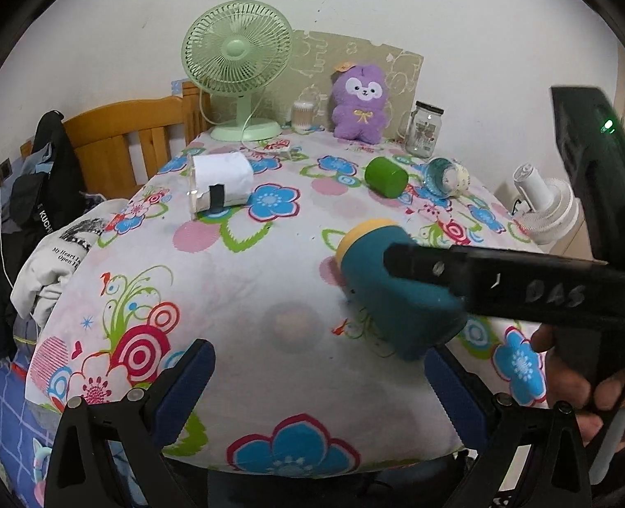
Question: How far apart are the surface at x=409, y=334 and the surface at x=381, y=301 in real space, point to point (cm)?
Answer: 3.1

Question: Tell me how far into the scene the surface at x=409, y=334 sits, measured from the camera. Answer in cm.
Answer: 15.3

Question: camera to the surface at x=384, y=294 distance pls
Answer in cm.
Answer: 16.9

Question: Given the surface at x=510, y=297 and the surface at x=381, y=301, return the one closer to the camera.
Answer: surface at x=510, y=297

